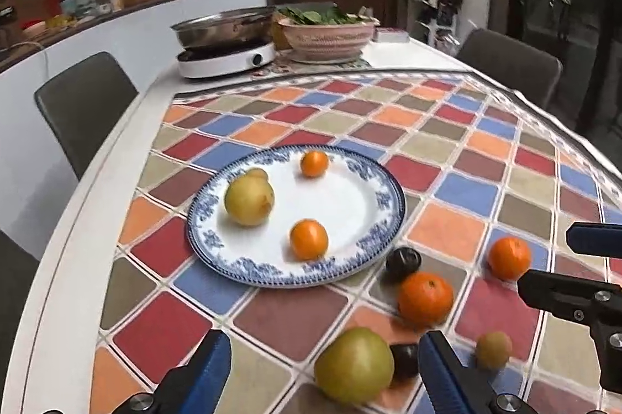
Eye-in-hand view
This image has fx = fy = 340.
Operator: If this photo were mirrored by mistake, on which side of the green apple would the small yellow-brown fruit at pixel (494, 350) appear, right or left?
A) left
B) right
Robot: A
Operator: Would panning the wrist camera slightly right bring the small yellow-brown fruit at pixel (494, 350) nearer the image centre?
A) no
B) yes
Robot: B
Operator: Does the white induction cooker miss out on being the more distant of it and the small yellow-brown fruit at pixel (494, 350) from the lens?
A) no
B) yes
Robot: A
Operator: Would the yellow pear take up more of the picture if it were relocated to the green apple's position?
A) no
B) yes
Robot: B
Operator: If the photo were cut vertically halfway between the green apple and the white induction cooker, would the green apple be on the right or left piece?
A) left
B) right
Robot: B
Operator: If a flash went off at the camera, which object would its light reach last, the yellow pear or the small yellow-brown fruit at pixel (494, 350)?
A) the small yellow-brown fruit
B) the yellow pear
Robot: B
